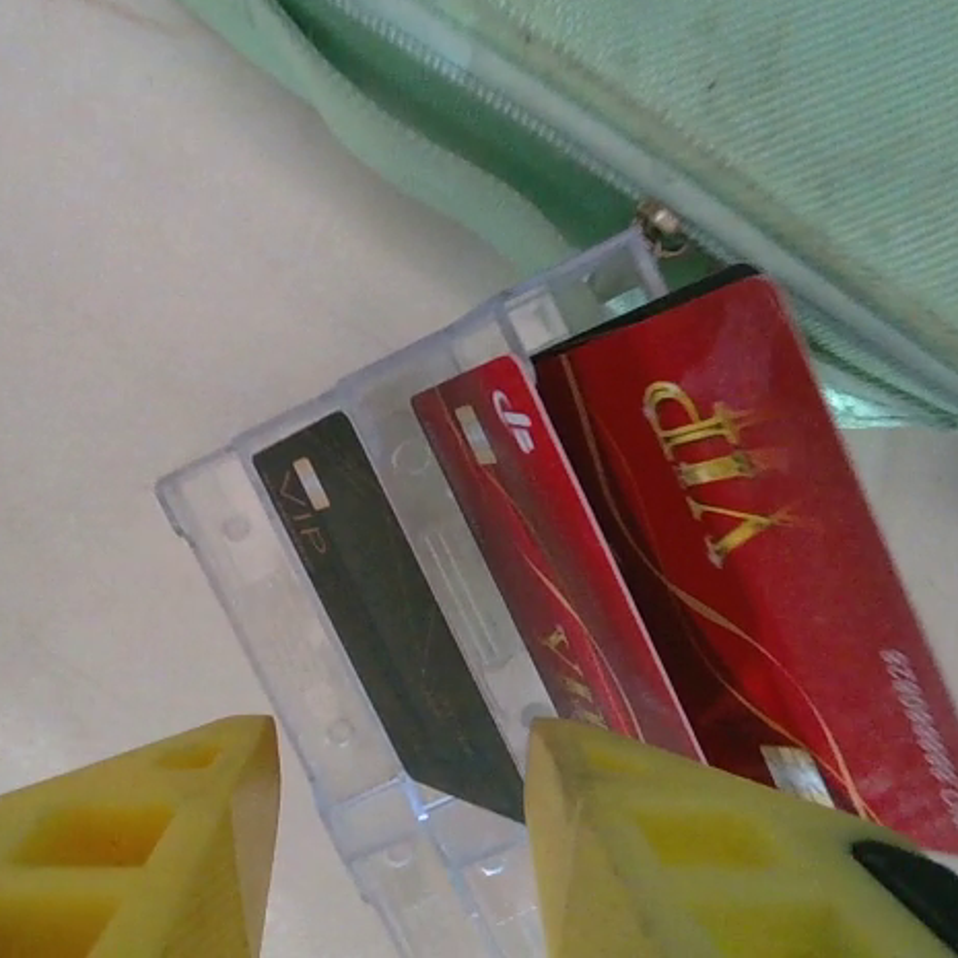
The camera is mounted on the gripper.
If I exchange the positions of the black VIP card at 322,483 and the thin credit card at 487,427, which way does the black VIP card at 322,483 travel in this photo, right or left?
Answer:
Right
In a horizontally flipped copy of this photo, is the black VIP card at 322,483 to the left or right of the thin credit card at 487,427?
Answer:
Right
